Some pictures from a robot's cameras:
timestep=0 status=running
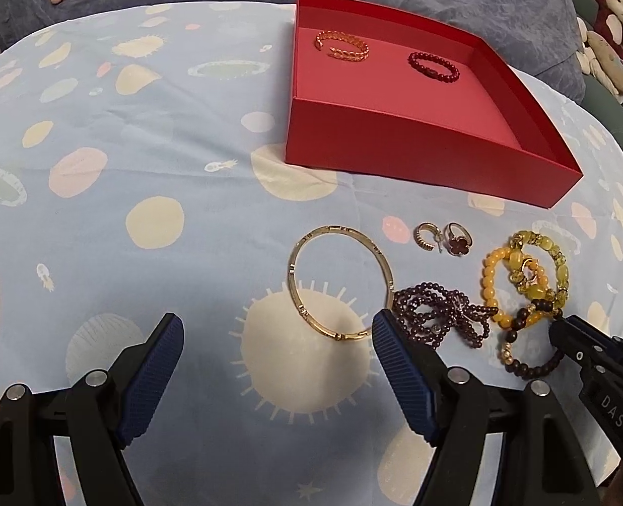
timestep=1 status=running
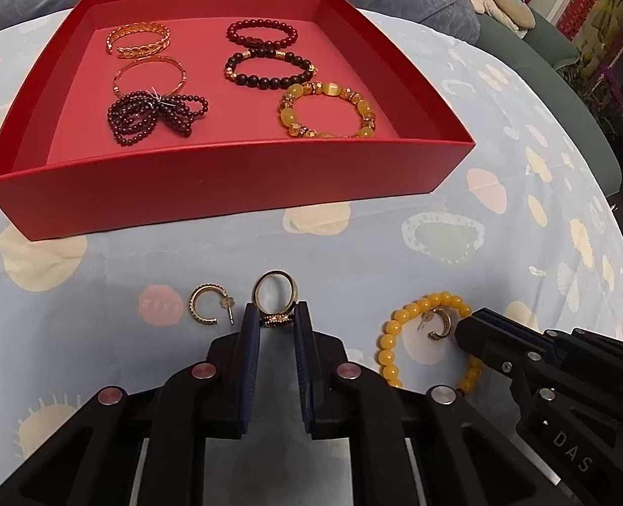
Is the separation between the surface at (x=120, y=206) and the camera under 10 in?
Yep
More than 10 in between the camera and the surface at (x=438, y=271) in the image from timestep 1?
Nope
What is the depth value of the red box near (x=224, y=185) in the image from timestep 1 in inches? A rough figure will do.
I'd say 5 in.
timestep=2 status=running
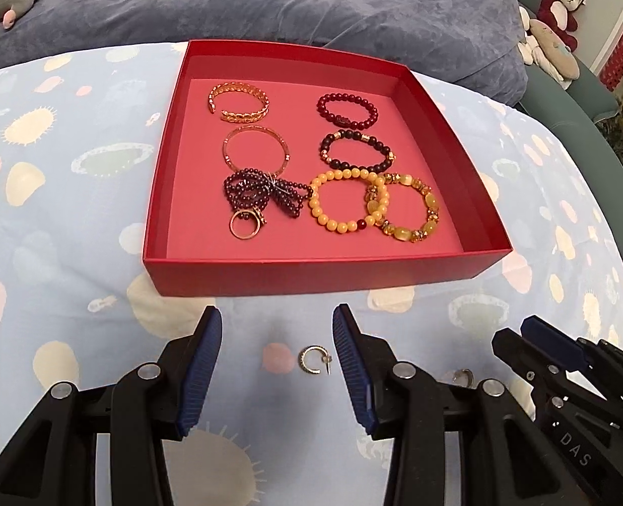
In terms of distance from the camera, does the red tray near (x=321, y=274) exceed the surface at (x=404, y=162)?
Nope
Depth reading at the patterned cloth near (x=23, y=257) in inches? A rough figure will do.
Close to 6 in.
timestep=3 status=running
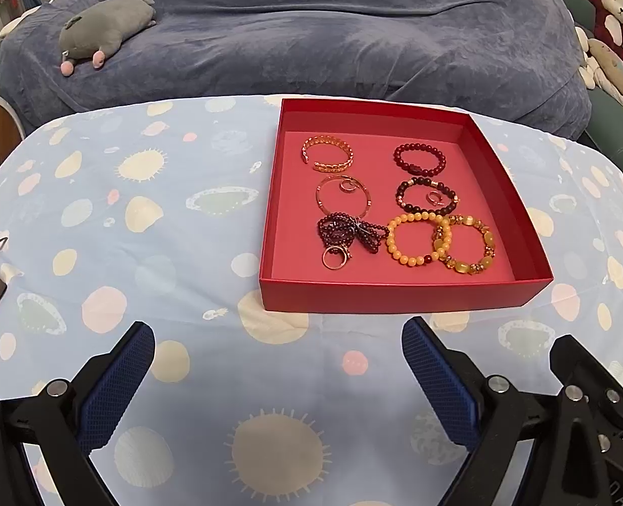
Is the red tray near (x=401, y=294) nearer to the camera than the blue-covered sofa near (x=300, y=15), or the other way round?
It looks like the red tray is nearer.
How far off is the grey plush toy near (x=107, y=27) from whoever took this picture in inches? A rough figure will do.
I'd say 25 in.
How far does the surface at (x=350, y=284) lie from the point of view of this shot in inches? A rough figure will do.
About 8 in from the camera.
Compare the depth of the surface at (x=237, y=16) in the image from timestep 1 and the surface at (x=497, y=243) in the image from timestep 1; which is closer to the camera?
Going with the surface at (x=497, y=243) in the image from timestep 1.
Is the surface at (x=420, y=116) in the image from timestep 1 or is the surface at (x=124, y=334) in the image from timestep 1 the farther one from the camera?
Farther: the surface at (x=420, y=116) in the image from timestep 1
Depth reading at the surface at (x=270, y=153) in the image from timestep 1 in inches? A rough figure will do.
Approximately 4 in.
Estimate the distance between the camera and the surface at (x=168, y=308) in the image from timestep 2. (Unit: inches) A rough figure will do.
Maybe 7 in.
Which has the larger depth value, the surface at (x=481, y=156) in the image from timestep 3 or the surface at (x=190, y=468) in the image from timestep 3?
The surface at (x=481, y=156) in the image from timestep 3 is more distant.
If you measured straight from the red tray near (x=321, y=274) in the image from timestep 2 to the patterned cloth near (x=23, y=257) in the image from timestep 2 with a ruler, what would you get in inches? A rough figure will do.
Somewhere around 8 in.
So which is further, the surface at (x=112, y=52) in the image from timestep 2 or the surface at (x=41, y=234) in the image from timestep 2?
The more distant is the surface at (x=112, y=52) in the image from timestep 2.
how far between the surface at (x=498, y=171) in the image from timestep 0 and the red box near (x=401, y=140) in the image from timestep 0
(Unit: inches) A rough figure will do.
Best guess: 3 in.
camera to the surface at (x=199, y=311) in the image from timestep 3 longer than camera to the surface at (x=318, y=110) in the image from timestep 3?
Nope
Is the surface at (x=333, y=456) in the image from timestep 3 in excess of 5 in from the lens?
Yep
